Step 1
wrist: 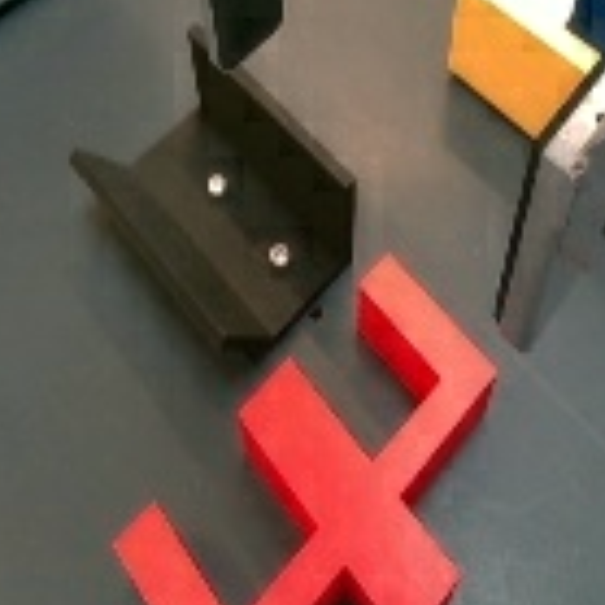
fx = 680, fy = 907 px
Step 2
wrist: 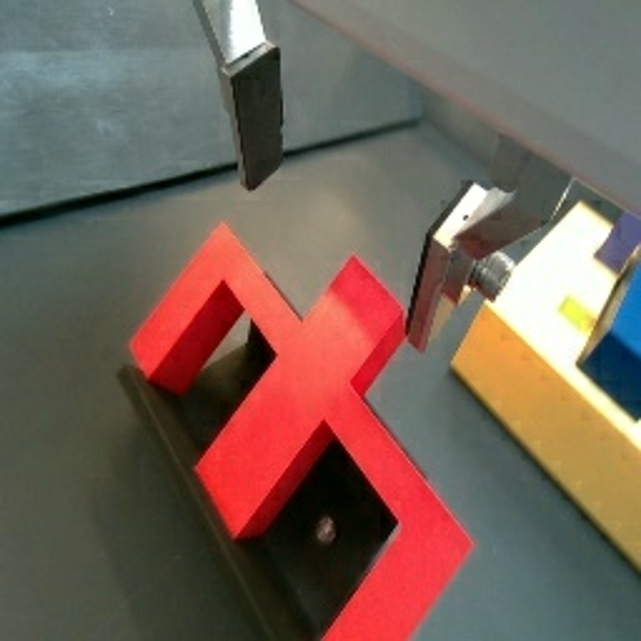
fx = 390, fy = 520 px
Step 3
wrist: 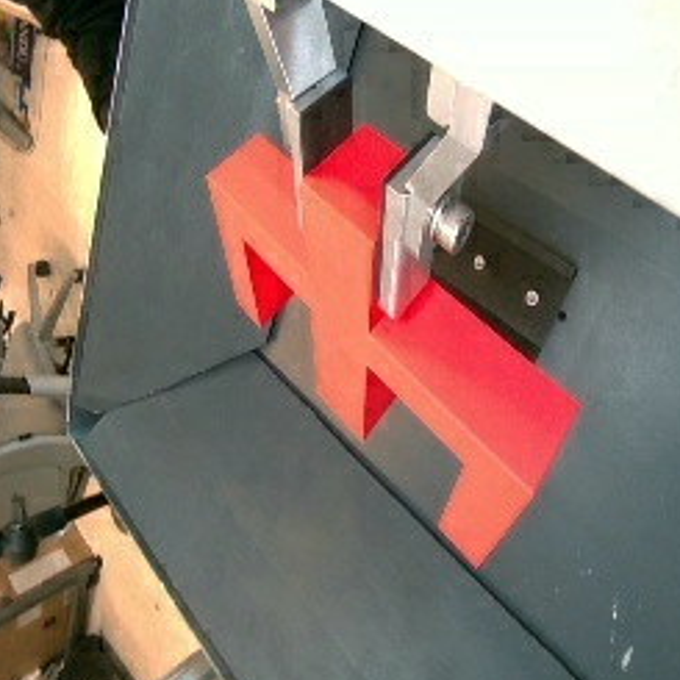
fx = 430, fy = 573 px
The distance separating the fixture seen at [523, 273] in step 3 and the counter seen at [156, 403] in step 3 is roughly forty-two centimetres.
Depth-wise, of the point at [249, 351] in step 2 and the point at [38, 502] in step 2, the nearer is the point at [38, 502] in step 2.
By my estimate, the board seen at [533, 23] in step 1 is thirty-five centimetres from the camera.
